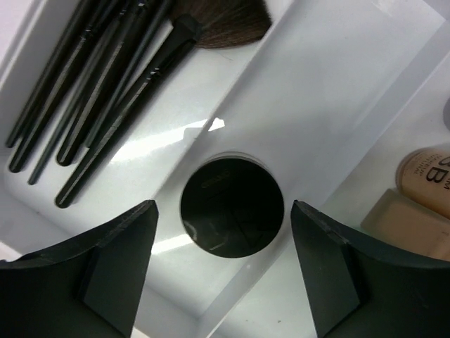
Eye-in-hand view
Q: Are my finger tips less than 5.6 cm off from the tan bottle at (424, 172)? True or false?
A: False
